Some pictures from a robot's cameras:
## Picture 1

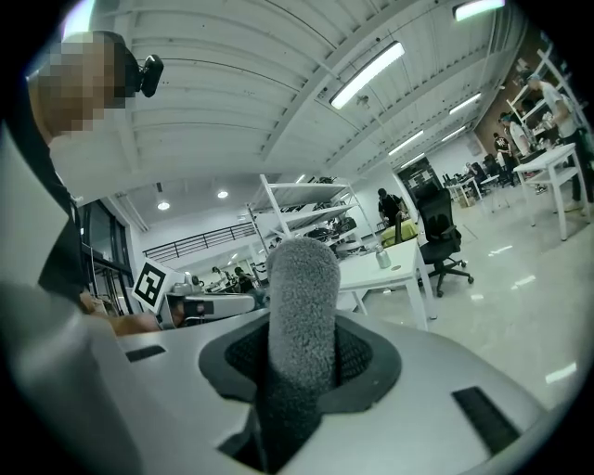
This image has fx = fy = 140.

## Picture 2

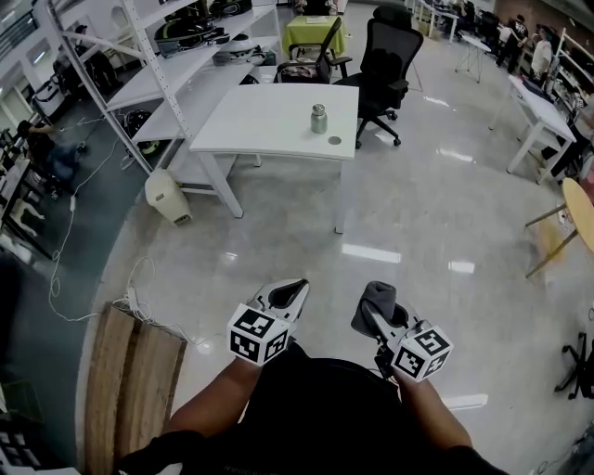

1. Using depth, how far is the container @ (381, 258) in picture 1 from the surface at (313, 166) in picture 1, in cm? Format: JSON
{"value_cm": 313}
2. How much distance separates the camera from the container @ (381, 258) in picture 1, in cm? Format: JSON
{"value_cm": 76}
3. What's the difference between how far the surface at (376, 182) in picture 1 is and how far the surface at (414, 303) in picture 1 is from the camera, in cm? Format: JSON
{"value_cm": 493}
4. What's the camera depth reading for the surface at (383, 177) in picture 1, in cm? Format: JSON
{"value_cm": 523}
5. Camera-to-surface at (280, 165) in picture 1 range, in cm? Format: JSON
{"value_cm": 264}
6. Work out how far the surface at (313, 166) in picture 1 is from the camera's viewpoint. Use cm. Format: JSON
{"value_cm": 323}
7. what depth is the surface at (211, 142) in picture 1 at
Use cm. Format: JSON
{"value_cm": 158}
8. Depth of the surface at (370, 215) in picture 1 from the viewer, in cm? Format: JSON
{"value_cm": 602}
